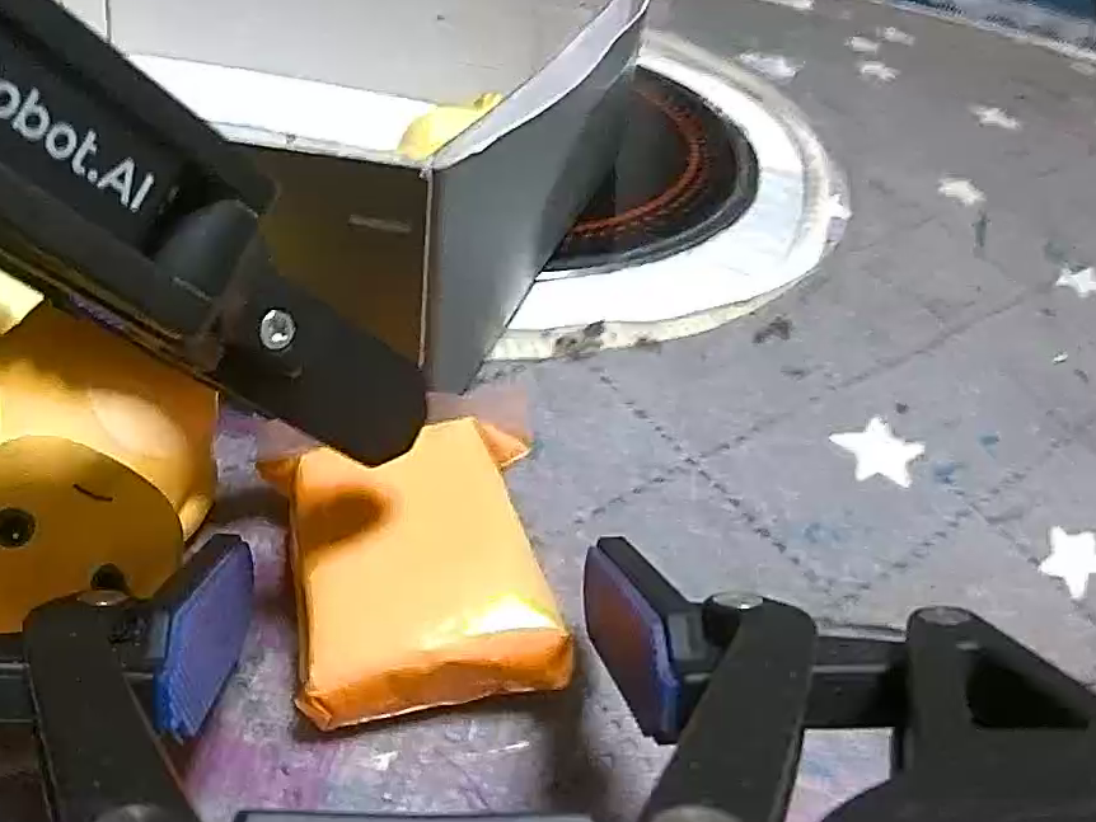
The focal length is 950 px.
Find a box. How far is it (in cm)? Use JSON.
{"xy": [482, 224], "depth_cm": 20.3}
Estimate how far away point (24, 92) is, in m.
0.073
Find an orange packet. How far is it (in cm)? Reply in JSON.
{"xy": [418, 567], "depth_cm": 15.8}
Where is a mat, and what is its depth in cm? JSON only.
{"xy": [926, 316], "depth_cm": 26.6}
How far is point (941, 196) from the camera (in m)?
0.335
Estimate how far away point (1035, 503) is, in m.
0.200
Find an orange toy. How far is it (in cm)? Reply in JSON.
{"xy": [75, 478], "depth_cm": 13.1}
